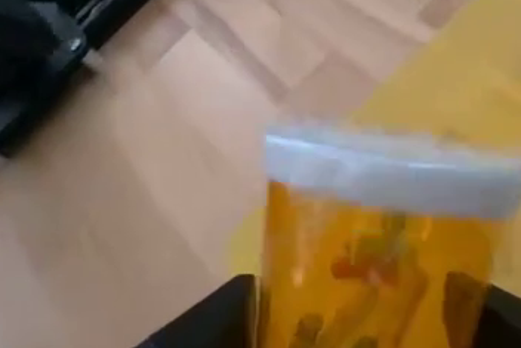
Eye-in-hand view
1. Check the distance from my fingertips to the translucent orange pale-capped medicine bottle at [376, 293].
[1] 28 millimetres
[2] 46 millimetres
[1] 28 millimetres
